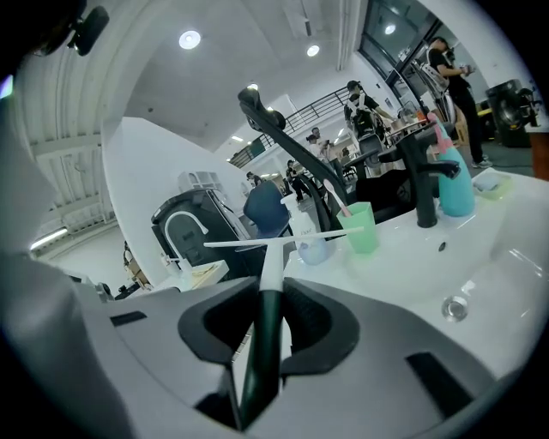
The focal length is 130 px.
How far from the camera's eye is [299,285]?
0.085 meters

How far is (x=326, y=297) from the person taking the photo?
64 mm

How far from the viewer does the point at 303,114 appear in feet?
14.833

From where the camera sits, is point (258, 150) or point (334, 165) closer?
point (334, 165)

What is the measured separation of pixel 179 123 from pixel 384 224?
255.64 inches

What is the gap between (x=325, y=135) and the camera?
4344mm

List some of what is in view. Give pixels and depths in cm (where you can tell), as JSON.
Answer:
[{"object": "white sink", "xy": [489, 249]}, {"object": "squeegee", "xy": [277, 256], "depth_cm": 13.1}]

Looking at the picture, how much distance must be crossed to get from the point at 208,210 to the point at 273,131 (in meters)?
0.909

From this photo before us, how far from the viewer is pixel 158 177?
176.9cm

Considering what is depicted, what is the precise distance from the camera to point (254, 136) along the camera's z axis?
550.8 centimetres

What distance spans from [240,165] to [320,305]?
6.626 metres

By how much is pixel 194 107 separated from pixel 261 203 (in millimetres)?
5360

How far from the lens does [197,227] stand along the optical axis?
90.0cm

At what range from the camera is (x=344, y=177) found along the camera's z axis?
2.980 m

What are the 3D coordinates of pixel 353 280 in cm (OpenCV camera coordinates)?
(13.8, 10.9, 18.7)

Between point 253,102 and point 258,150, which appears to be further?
point 258,150

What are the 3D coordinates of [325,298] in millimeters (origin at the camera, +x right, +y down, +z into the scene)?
(30, 47, 63)

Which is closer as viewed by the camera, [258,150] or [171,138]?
[171,138]
